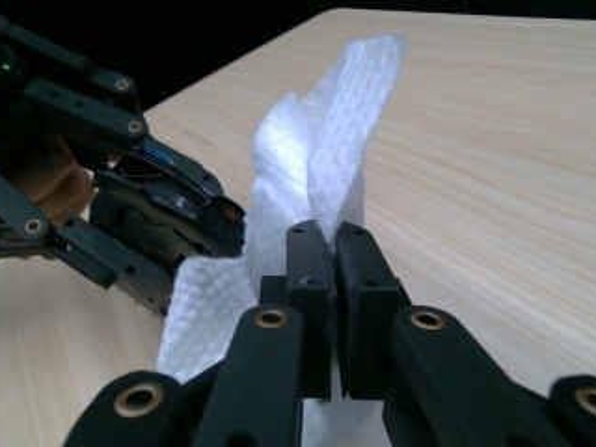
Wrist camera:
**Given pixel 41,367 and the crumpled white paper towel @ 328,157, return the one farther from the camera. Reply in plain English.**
Pixel 41,367 is farther.

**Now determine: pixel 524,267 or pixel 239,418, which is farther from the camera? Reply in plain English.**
The more distant is pixel 524,267.

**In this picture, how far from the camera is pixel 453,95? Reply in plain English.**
Pixel 453,95 sits about 0.333 metres away.

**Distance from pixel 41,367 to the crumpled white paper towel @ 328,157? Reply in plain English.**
I'd say 0.237 metres.

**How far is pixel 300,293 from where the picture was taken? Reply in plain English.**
0.072 metres, roughly.

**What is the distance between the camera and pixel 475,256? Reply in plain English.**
0.215 metres or so.

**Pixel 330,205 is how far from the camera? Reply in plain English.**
Pixel 330,205 sits about 0.101 metres away.

